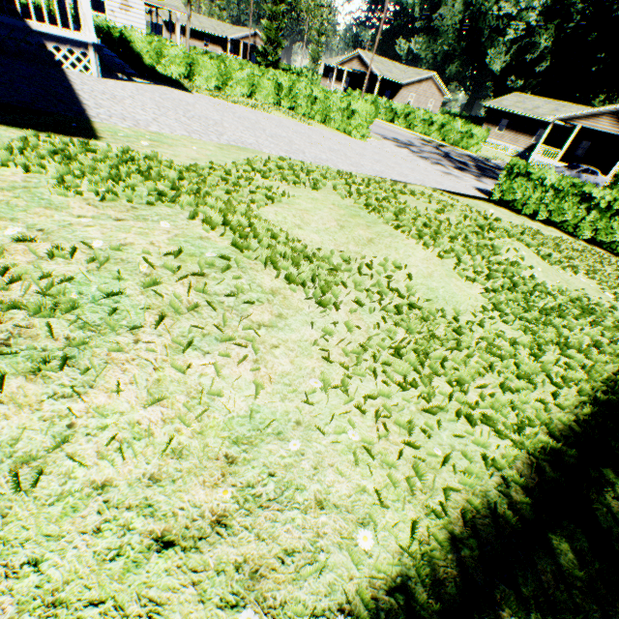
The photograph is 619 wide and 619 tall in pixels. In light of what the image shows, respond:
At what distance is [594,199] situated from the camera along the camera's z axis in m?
11.4

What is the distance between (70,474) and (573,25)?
65.9 metres

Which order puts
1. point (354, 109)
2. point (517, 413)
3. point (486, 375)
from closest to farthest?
1. point (517, 413)
2. point (486, 375)
3. point (354, 109)

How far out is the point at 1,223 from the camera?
2.25m

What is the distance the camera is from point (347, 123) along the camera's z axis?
66.0 ft

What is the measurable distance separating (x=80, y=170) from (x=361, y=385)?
3.46 metres

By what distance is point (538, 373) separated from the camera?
2.95m

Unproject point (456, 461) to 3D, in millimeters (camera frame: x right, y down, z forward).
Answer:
(967, 999, 2029)

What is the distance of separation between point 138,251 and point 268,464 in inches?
70.7

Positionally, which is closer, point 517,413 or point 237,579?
point 237,579

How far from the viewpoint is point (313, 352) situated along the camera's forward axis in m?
2.39

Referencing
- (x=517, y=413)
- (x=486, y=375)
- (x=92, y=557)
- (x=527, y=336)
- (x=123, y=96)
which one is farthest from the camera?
(x=123, y=96)

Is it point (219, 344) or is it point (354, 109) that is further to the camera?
point (354, 109)

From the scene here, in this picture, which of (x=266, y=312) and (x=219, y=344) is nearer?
(x=219, y=344)

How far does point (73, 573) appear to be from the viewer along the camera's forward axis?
1226 millimetres

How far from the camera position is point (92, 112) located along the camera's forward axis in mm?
5637

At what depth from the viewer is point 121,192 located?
9.98 ft

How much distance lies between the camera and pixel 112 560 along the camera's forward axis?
1.29 metres

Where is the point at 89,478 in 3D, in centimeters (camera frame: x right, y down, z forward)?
(-105, 81, 148)

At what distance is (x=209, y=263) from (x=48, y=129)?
3909mm

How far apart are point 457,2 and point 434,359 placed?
95906 mm

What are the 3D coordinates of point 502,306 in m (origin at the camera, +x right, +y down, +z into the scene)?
(2.41, -0.04, 3.86)

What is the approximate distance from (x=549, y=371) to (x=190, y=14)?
51.7 metres
